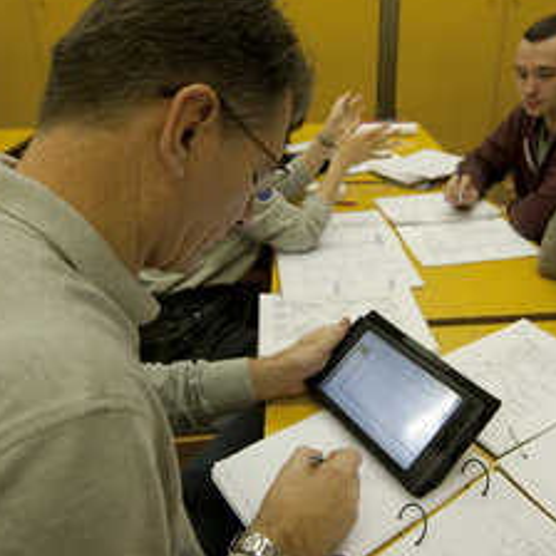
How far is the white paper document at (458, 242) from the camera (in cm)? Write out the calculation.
Edges: (411, 255), (533, 243)
Physical span: about 32.1 cm
Apparent span = sqrt((533 - 411)^2 + (255 - 243)^2) = 123 px
Focal length: about 560 px
Distance = focal length * physical span / apparent span = 560 * 32.1 / 123 = 146.1 cm
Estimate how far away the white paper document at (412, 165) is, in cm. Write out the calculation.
Edges: (350, 174), (461, 160)
Physical span: about 39.2 cm
Apparent span = sqrt((461 - 350)^2 + (174 - 160)^2) = 112 px
Distance = focal length * physical span / apparent span = 560 * 39.2 / 112 = 196.0 cm
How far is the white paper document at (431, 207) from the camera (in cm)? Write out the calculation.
Edges: (381, 212), (494, 205)
Physical span: about 33.5 cm
Apparent span = sqrt((494 - 381)^2 + (212 - 205)^2) = 113 px
Distance = focal length * physical span / apparent span = 560 * 33.5 / 113 = 166.0 cm
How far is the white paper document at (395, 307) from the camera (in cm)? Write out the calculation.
Edges: (257, 326), (426, 320)
Physical span: about 34.3 cm
Apparent span = sqrt((426 - 257)^2 + (326 - 320)^2) = 169 px
Distance = focal length * physical span / apparent span = 560 * 34.3 / 169 = 113.7 cm
